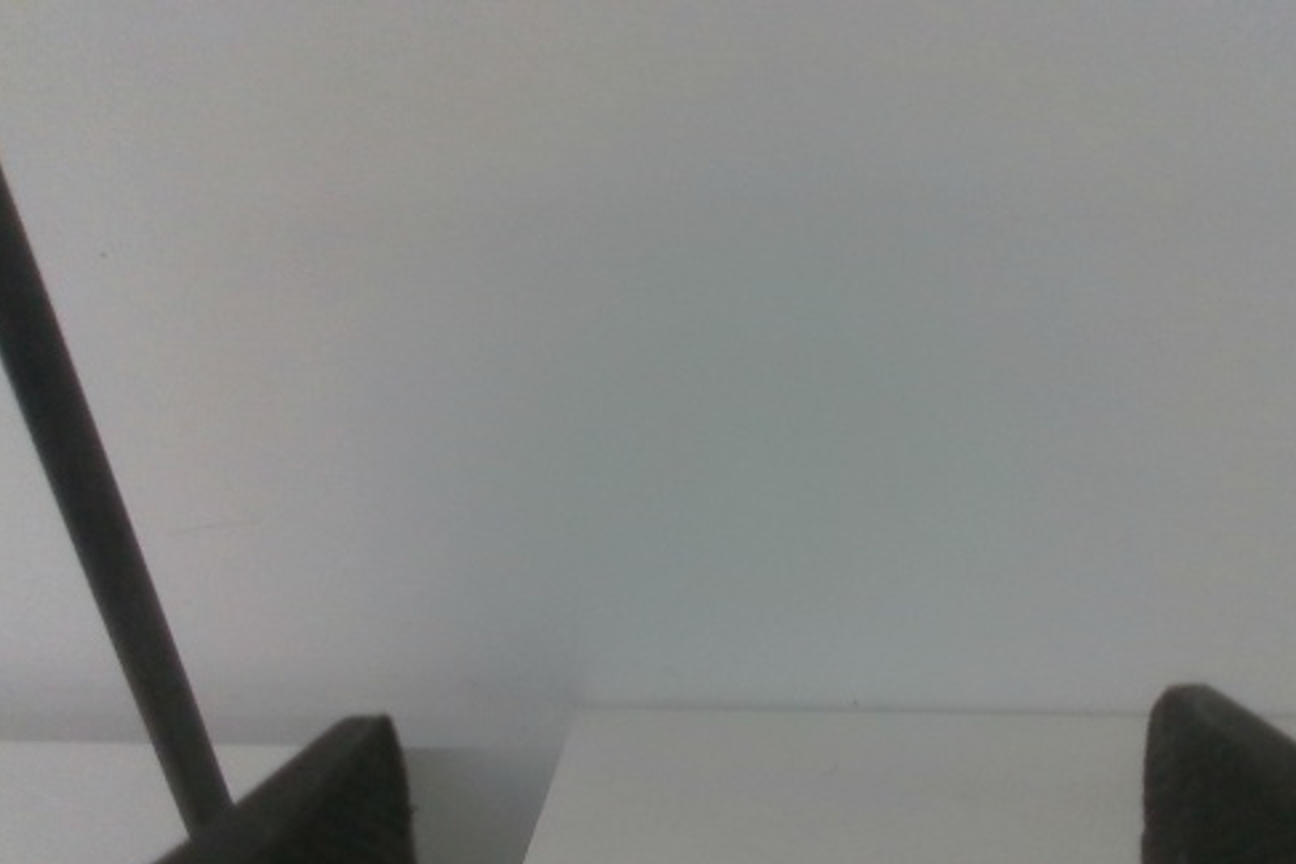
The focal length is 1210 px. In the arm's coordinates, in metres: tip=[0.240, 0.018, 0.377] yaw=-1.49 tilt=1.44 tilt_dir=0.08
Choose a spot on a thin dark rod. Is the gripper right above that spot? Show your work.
Thin dark rod: pixel (60, 430)
Going straight down, the gripper lands: below the picture
Error right in the picture: about -0.216 m
Error up in the picture: about 0.240 m
Picture right, in the arm's axes = (cos(yaw), sin(yaw)) = (cos(-1.49), sin(-1.49)) = (0.081, -0.997)
Picture up, in the arm's axes = (-sin(yaw), cos(yaw)) = (0.997, 0.081)
Move = error right * picture right + error up * picture up = -0.216 * (0.081, -0.997) + 0.240 * (0.997, 0.081) = (0.222, 0.235) m
New position = tip + move = (0.240, 0.018) + (0.222, 0.235) = (0.462, 0.253) m
Distance to move = sqrt(0.222^2 + 0.235^2) = 0.323 m
Lined up (within 0.02 m)? 0.323 >= 0.02, so no
